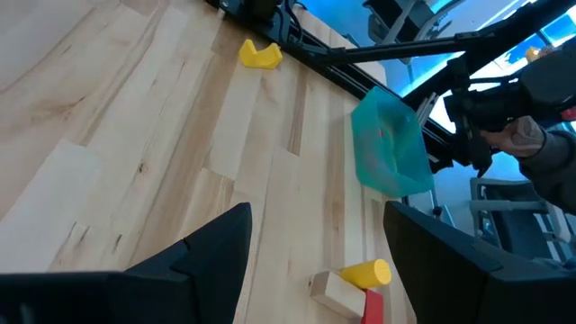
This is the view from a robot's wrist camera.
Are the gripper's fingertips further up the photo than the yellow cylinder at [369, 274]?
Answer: Yes
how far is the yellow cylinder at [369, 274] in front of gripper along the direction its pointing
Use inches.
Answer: 7.3 inches
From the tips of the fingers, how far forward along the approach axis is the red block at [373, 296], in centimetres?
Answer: 18.7 centimetres
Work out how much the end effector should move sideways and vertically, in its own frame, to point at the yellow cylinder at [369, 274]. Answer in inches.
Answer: Right: 3.3 inches, down: 7.3 inches
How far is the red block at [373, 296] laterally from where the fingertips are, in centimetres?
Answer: Right: 9.1 centimetres
